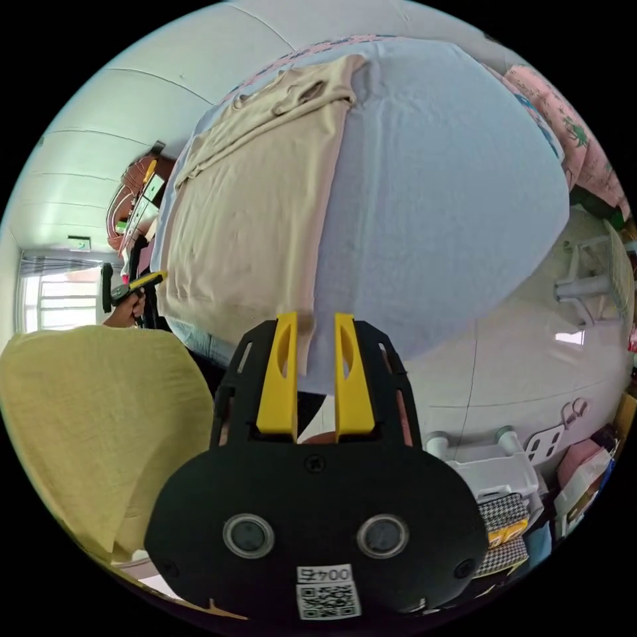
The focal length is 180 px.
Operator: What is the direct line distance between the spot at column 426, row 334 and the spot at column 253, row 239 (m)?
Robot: Roughly 0.249 m.
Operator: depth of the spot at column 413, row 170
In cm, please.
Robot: Roughly 14.5 cm.
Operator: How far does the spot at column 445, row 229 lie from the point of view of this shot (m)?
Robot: Roughly 0.140 m.
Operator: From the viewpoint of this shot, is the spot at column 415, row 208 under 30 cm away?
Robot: Yep.
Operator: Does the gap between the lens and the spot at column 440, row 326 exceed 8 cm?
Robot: Yep.
